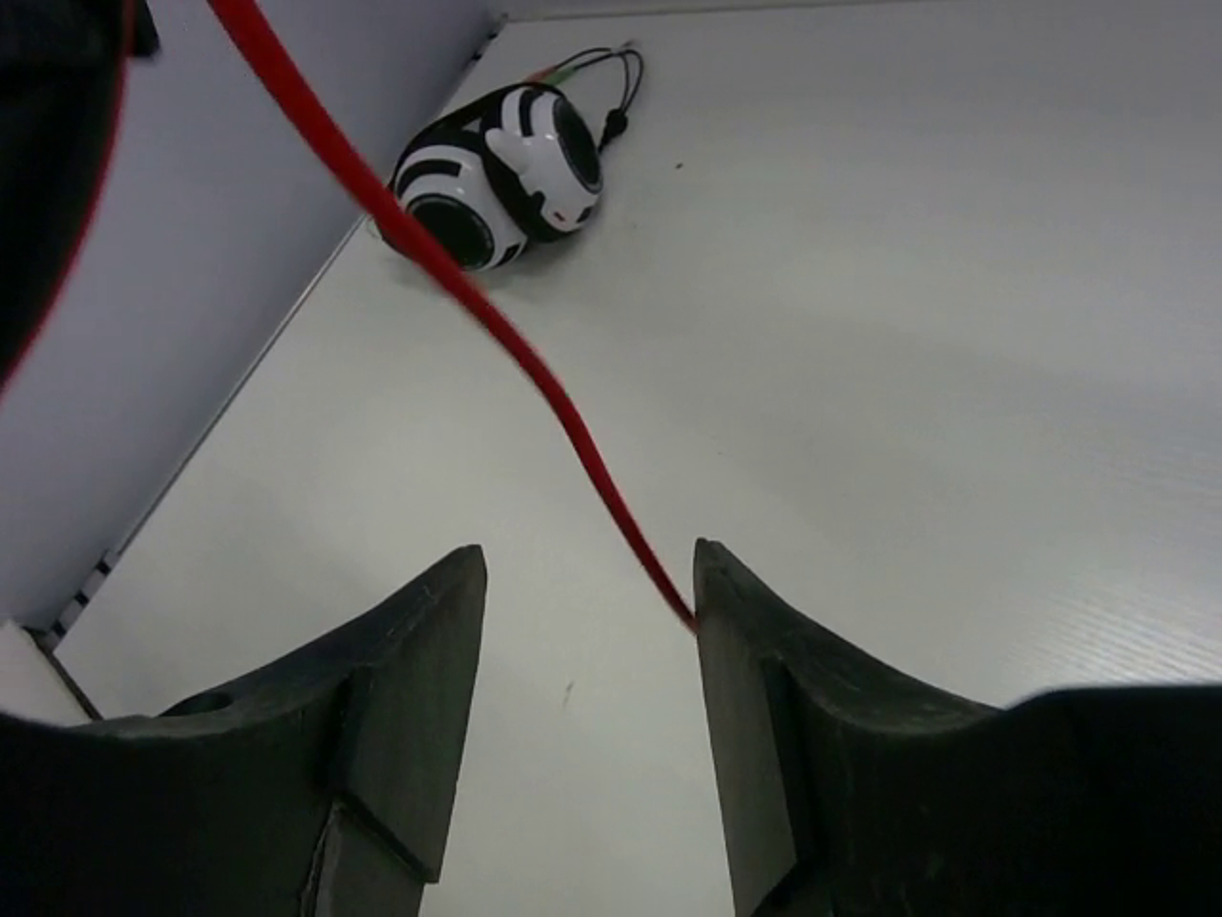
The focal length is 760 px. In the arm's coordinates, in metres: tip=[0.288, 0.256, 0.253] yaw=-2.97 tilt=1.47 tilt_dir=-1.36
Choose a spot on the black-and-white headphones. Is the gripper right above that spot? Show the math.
Black-and-white headphones: pixel (503, 176)
Spot straight below the gripper: (820, 770)
Error right in the image: about -0.125 m
Error up in the image: about 0.355 m
Image right, in the arm's axes = (cos(yaw), sin(yaw)) = (cos(-2.97), sin(-2.97)) = (-0.985, -0.171)
Image up, in the arm's axes = (-sin(yaw), cos(yaw)) = (0.171, -0.985)
Move = error right * image right + error up * image up = -0.125 * (-0.985, -0.171) + 0.355 * (0.171, -0.985) = (0.184, -0.328) m
Target = tip + move = (0.288, 0.256) + (0.184, -0.328) = (0.472, -0.072) m
Length of the move = sqrt(0.184^2 + (-0.328)^2) = 0.376 m
Lined up (within 0.02 m)? 0.376 >= 0.02, so no
